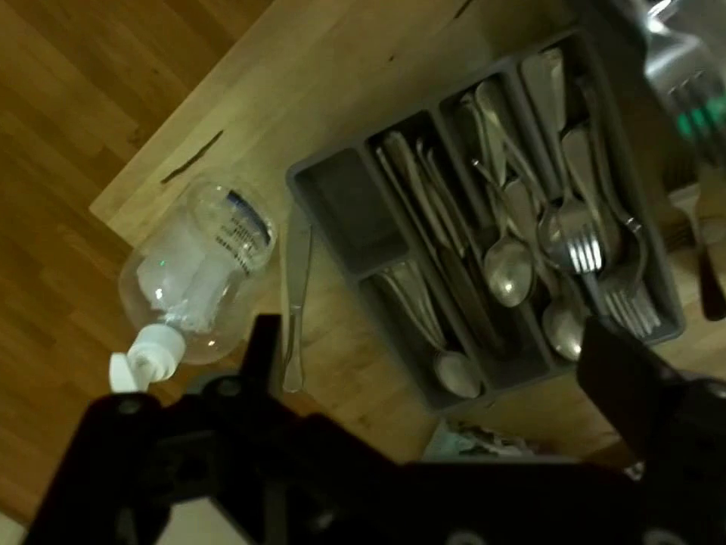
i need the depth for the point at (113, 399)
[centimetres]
10.4
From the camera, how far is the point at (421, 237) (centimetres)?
51.0
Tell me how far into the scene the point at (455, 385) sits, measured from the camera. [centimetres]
57.8
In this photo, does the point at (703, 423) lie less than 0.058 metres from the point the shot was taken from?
Nope.
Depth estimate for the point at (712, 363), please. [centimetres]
60.5
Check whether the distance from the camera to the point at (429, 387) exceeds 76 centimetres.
Nope.
